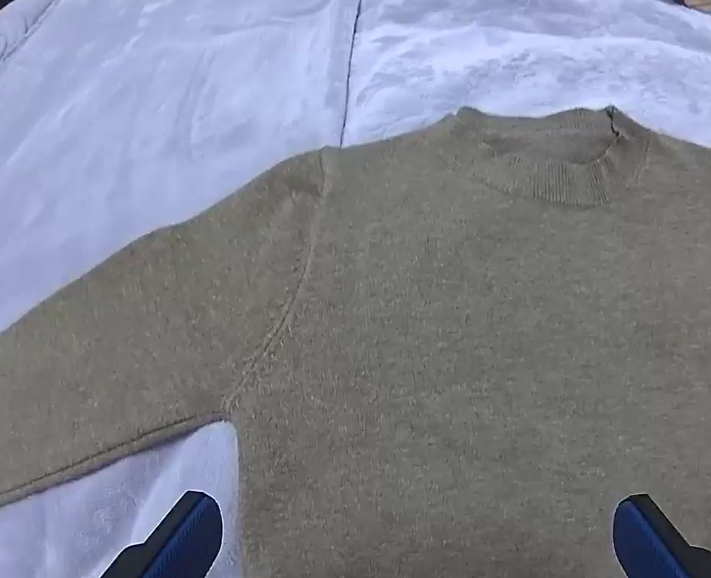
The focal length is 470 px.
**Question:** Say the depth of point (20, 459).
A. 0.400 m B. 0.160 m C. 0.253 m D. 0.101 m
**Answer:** C. 0.253 m

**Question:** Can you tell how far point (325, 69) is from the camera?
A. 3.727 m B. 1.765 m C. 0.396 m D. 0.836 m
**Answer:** C. 0.396 m

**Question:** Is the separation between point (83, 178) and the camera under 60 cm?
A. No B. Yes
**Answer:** B. Yes

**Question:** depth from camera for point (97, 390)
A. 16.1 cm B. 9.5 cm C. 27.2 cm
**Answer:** C. 27.2 cm

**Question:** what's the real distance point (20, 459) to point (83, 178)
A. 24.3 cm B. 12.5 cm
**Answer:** A. 24.3 cm

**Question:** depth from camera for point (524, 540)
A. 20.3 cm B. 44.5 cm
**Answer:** A. 20.3 cm

